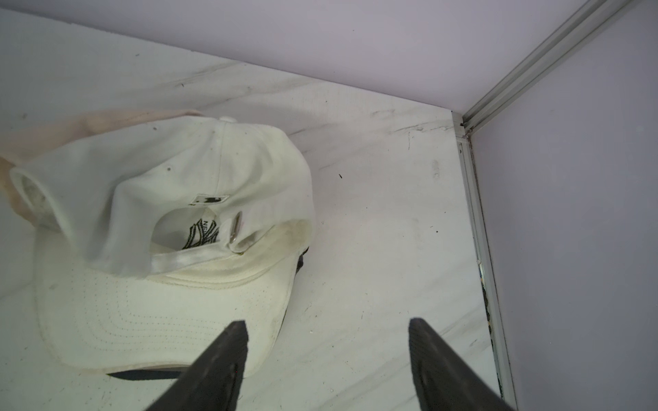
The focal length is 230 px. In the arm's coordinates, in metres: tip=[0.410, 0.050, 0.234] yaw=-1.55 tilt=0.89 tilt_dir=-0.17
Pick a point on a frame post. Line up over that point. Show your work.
Frame post: at (477, 220)
Going straight down, the gripper lands at: (287, 313)
Error right in the image ≈ 0.343 m
Error up in the image ≈ 0.148 m
Image right, in the arm's axes = (cos(yaw), sin(yaw)) = (cos(-1.55), sin(-1.55)) = (0.021, -1.000)
Image up, in the arm's axes = (-sin(yaw), cos(yaw)) = (1.000, 0.021)
Move = error right × image right + error up × image up = 0.343 × (0.021, -1.000) + 0.148 × (1.000, 0.021) = (0.155, -0.340) m
New position = tip + move = (0.410, 0.050) + (0.155, -0.340) = (0.565, -0.290) m
Distance to move = √(0.155² + (-0.340)²) = 0.374 m
Already lined up (within 0.02 m)? 0.374 ≥ 0.02, so no
